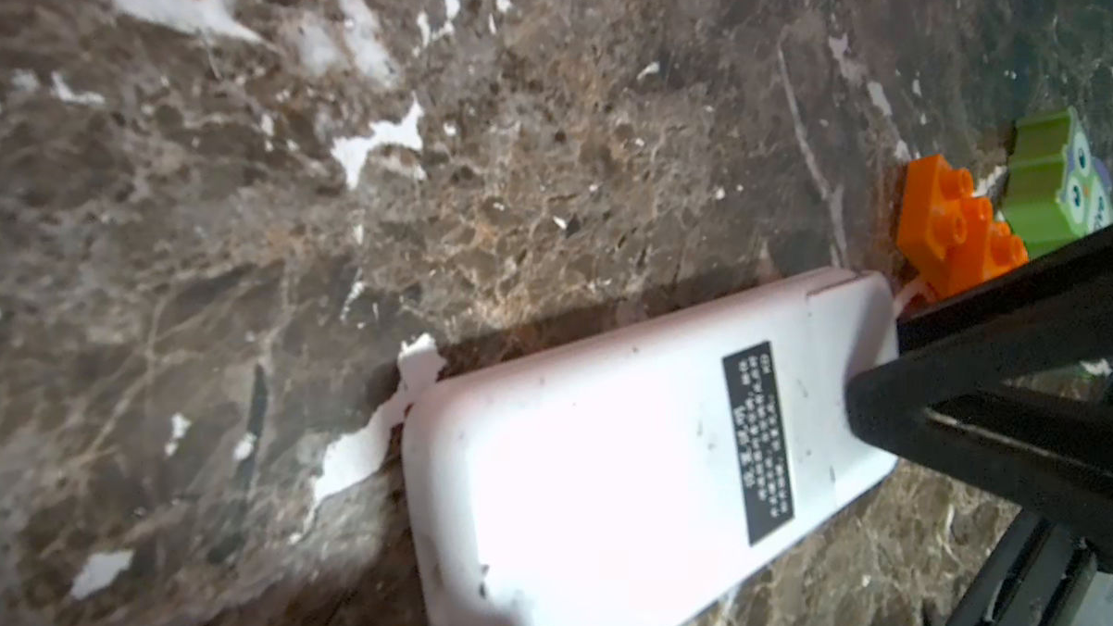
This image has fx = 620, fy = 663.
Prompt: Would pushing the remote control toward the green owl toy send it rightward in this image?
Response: yes

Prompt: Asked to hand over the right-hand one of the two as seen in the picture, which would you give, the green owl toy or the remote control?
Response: the green owl toy

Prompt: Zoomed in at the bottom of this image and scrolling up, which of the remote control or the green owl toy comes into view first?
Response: the remote control

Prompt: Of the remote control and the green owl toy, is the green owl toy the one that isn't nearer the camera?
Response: yes

